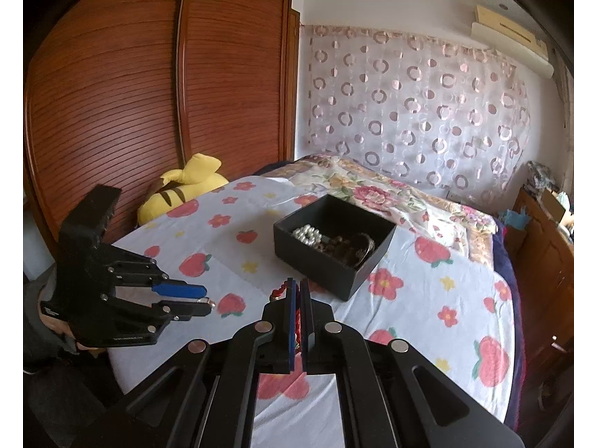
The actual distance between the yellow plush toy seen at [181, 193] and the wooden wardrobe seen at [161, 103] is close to 41.0 cm.
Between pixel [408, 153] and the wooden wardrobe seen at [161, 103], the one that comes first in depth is the wooden wardrobe seen at [161, 103].
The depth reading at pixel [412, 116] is 147.2 cm.
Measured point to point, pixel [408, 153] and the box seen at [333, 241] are 184.2 cm apart.
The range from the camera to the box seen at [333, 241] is 29.5 cm.
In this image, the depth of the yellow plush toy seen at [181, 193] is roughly 65.7 cm.
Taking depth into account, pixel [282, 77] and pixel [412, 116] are 119.3 cm apart.
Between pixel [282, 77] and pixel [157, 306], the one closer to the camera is pixel [157, 306].
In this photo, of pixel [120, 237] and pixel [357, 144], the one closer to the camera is pixel [120, 237].
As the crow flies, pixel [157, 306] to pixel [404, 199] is 119.2 cm.
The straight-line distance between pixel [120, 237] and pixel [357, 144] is 204.3 cm.
